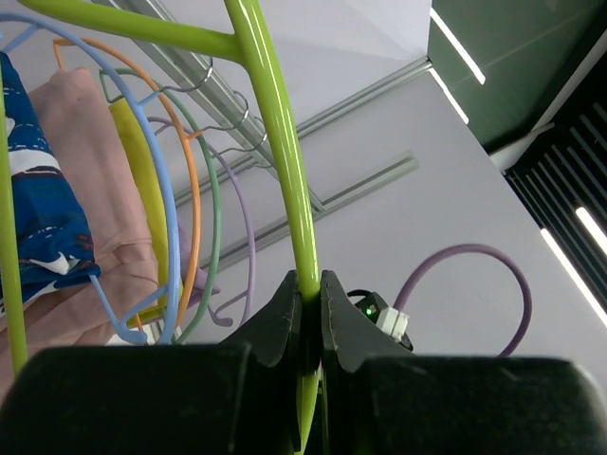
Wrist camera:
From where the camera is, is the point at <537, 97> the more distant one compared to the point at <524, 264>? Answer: Yes
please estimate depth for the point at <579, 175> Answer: 96.2 inches
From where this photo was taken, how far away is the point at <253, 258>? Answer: 19.3 inches
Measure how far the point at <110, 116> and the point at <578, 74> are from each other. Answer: 89.5 inches
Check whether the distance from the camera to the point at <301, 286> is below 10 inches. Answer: Yes
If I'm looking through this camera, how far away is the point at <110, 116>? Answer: 17.4 inches
